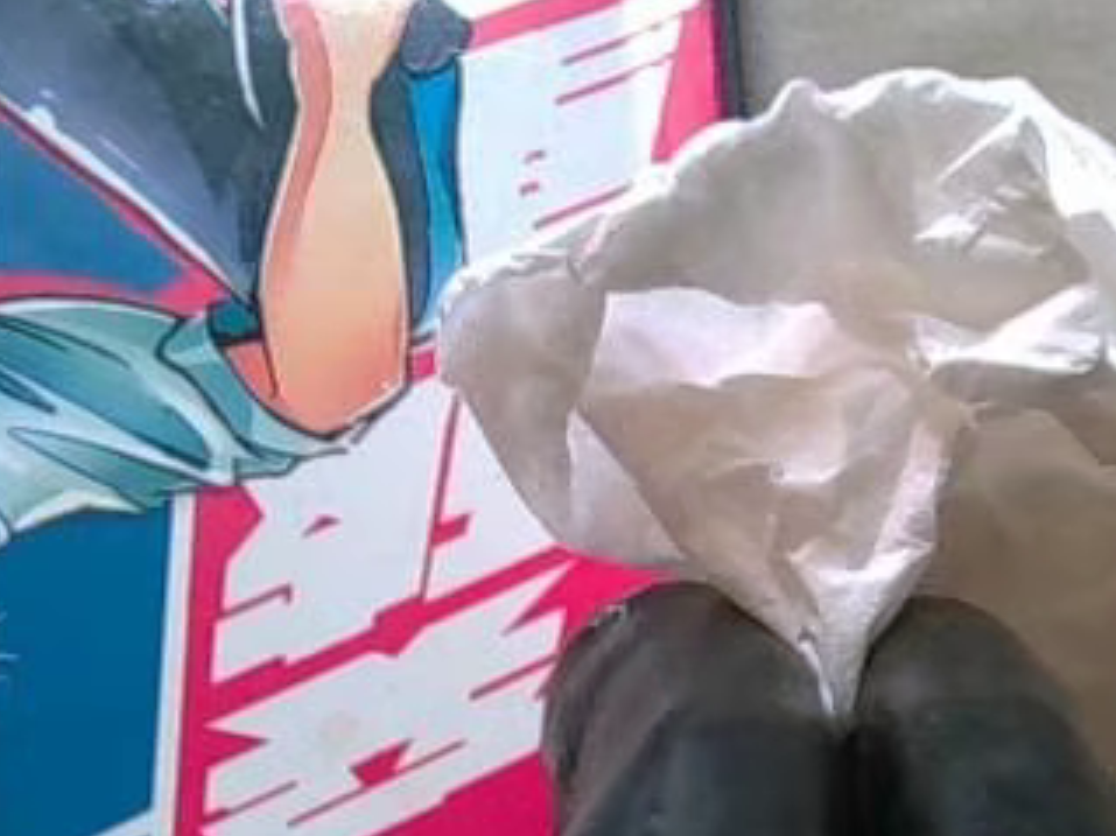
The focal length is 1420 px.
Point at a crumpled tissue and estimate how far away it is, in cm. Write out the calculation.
Pixel: (921, 344)
Endpoints: (762, 616), (1055, 107)
Size in the image = √((1055 − 762)² + (616 − 107)²) = 587 px
True size ≈ 4.6 cm
Distance from the camera = focal length × true size ÷ size in the image = 1420 × 4.6 ÷ 587 = 11.1 cm
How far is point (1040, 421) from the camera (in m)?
0.102
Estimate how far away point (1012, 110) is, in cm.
10.8
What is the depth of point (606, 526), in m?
0.119
